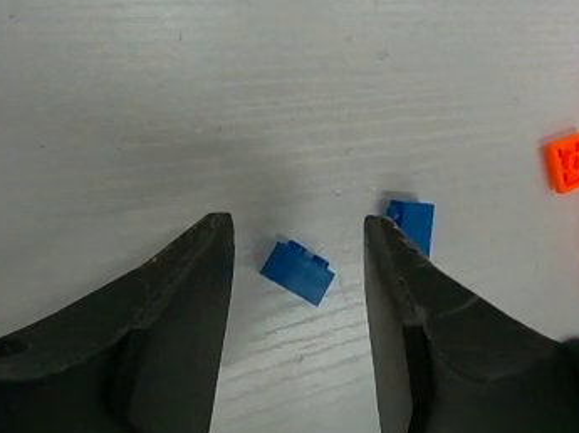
width across the small blue brick near 297,269:
1.1 cm
the small blue brick near 297,269 span:
1.7 cm
distance from the small blue brick near 297,269 to the small orange brick near 569,156:
9.5 cm
the small orange brick near 569,156 depth estimate:
20.5 cm
